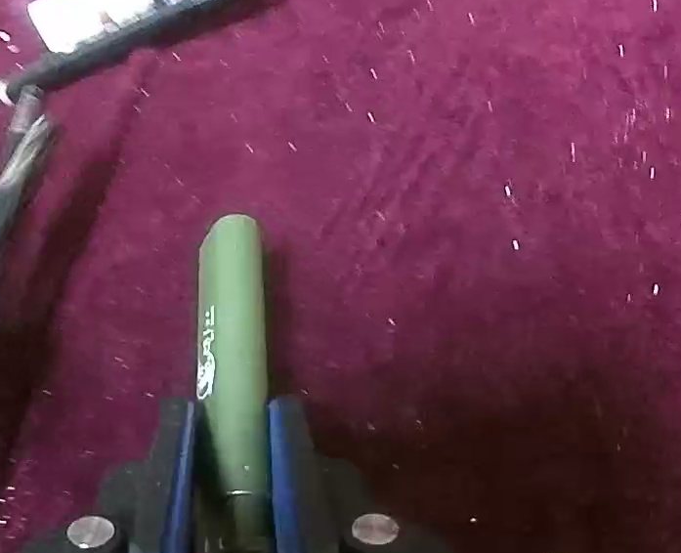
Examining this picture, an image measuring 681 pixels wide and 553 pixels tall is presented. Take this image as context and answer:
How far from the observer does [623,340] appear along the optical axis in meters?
0.133

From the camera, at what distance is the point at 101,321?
0.168 m

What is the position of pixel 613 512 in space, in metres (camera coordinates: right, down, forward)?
(0.060, 0.050, 0.112)

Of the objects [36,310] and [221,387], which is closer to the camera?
[221,387]

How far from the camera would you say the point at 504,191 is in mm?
165

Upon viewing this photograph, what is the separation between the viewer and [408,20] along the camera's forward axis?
0.221 m

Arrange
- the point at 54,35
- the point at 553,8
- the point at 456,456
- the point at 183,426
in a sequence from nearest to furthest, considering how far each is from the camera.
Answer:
1. the point at 183,426
2. the point at 456,456
3. the point at 553,8
4. the point at 54,35

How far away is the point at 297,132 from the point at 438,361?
95mm

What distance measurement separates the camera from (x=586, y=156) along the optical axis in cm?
16.6

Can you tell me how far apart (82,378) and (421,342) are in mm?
94

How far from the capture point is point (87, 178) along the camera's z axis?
0.680ft

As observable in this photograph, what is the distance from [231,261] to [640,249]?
107mm

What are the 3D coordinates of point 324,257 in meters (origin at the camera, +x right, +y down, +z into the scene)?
(-0.004, -0.005, 0.165)

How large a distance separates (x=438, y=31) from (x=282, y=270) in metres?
0.116

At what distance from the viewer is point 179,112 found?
0.218 m

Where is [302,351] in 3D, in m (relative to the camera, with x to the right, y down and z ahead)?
(-0.009, 0.019, 0.150)

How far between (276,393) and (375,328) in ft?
0.095

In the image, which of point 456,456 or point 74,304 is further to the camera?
point 74,304

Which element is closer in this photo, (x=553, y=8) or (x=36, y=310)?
(x=36, y=310)

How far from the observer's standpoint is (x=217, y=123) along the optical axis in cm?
20.8

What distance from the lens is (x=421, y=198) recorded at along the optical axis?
17.0 cm

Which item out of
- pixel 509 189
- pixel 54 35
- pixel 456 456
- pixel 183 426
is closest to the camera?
pixel 183 426

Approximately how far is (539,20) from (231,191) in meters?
0.134
